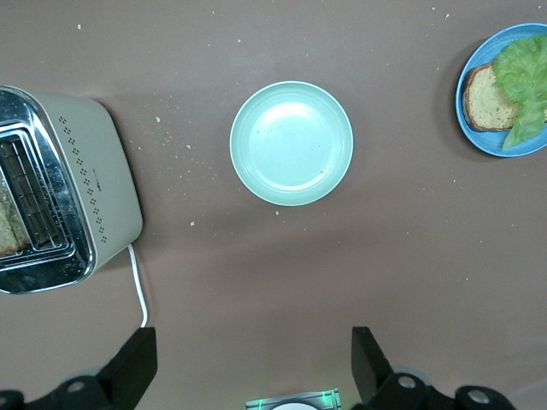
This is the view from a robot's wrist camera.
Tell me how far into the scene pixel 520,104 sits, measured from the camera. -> The image puts pixel 520,104 at a depth of 0.522m.
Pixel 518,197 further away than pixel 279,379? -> no
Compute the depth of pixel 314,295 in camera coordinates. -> The camera is separated from pixel 314,295 by 0.621m.
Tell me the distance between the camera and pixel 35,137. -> Pixel 35,137 has a depth from the camera of 0.373m.
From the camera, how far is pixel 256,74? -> Pixel 256,74 appears at a camera distance of 0.528m.
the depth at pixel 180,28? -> Pixel 180,28 is at a depth of 0.511m.
